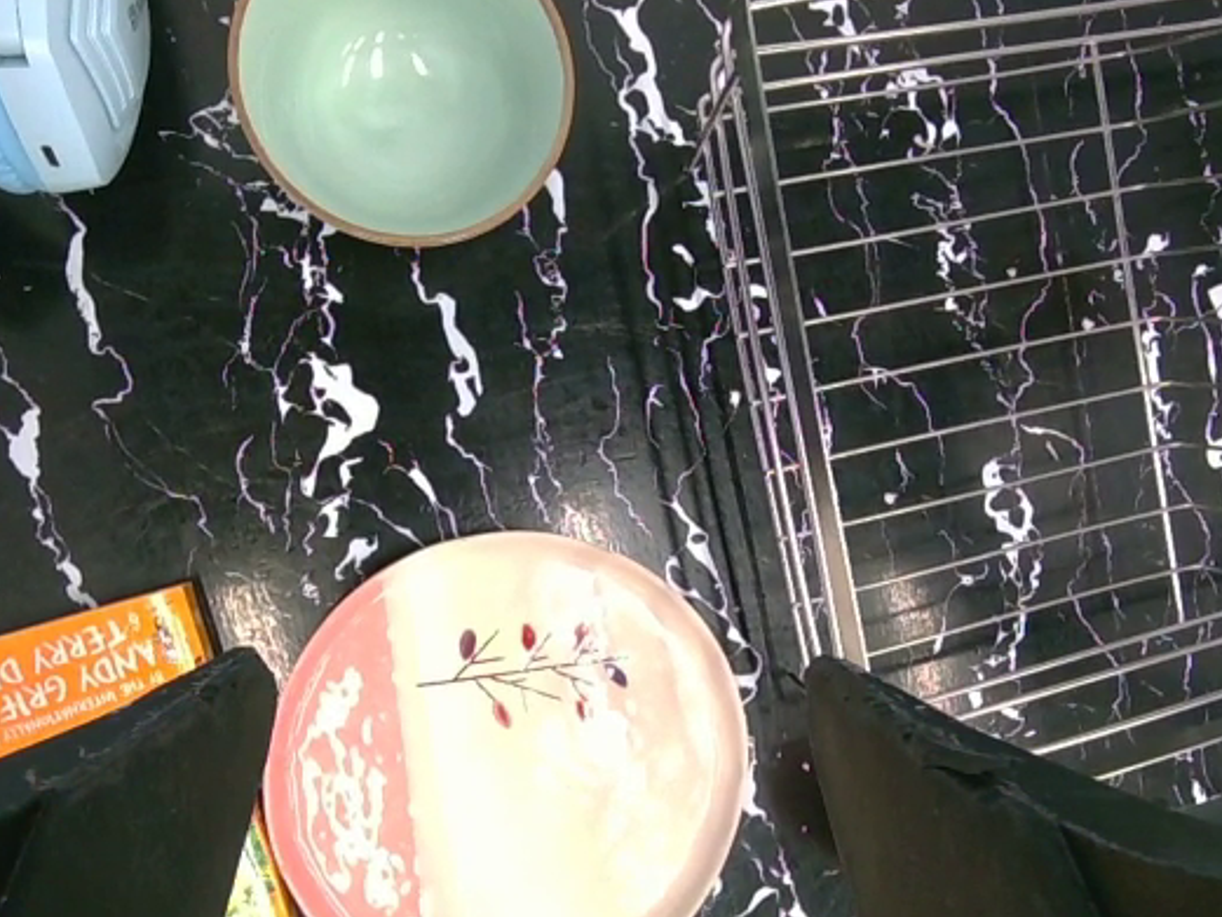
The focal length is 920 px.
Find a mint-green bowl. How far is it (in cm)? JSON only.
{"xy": [402, 102], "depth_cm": 35.3}
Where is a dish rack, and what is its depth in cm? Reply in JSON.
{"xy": [1007, 202], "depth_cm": 43.6}
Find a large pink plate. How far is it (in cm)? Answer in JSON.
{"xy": [507, 777], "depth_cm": 39.7}
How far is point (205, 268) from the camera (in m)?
0.370
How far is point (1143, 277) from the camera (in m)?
0.452
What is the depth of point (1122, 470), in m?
0.456
